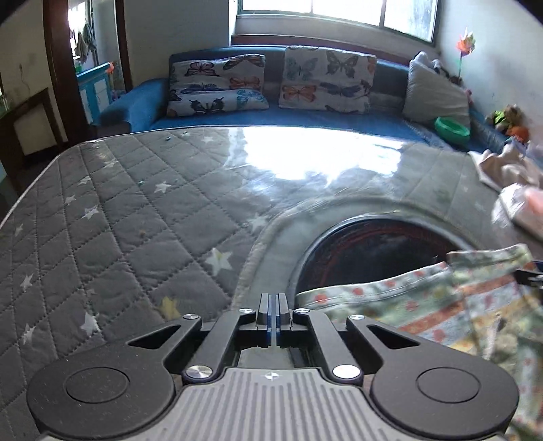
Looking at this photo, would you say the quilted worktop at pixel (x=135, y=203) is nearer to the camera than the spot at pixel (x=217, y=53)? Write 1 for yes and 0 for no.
1
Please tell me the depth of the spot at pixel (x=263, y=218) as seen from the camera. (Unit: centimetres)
25.4 centimetres
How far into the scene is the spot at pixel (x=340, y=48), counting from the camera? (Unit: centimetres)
151.1 centimetres
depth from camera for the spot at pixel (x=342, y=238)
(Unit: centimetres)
24.3 centimetres
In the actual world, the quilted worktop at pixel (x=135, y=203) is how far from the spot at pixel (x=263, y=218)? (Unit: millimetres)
154 millimetres
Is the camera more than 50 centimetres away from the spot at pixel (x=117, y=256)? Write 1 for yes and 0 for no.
0
